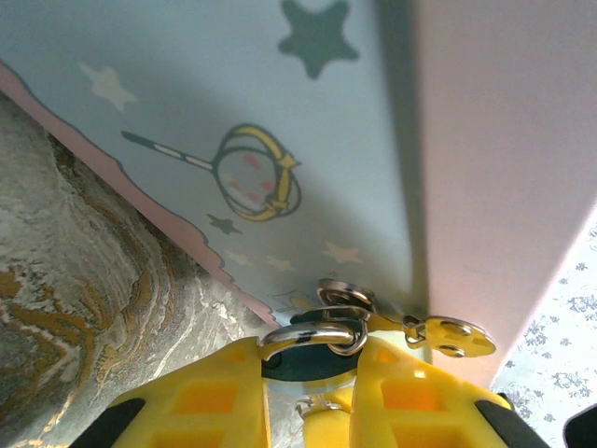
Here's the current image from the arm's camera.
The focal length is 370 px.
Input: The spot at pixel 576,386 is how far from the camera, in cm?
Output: Maybe 52.7 cm.
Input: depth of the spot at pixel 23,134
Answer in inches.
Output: It's roughly 2.5 in from the lens.
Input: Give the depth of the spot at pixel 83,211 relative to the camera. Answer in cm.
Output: Depth: 7.6 cm.
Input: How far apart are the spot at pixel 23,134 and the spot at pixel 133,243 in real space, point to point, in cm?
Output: 3.3 cm or so.
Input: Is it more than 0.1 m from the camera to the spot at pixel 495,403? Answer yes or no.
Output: No.
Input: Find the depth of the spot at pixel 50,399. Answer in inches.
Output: Roughly 3.1 in.
